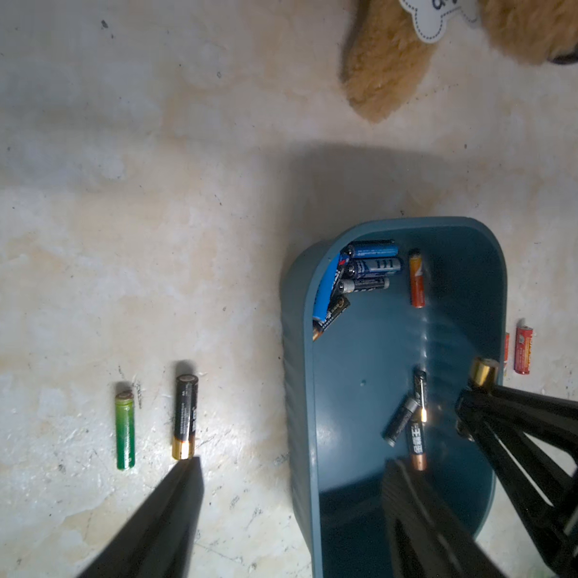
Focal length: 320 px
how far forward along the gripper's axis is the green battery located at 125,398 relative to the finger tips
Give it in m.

About 0.08 m, forward only.

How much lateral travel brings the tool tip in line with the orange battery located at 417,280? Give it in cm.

Roughly 10 cm to the right for the orange battery located at 417,280.

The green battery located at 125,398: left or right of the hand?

Easy: left.

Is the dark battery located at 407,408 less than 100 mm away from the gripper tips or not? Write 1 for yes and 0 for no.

0

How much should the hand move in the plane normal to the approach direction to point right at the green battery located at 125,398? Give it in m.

The in-plane displacement from the gripper axis to the green battery located at 125,398 amounts to 0.10 m to the left and 0.05 m down.

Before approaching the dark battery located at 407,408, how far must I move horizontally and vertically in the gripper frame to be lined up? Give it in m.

To line the gripper up with the dark battery located at 407,408 in its own frame, it should move 0.09 m to the right and 0.13 m down.

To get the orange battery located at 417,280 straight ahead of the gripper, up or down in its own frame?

In the gripper frame, the vertical direction toward the orange battery located at 417,280 is down.

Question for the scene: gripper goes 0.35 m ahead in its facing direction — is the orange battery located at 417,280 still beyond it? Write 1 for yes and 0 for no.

0

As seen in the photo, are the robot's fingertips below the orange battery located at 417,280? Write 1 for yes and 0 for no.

1.

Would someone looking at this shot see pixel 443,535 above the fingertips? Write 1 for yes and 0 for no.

0.

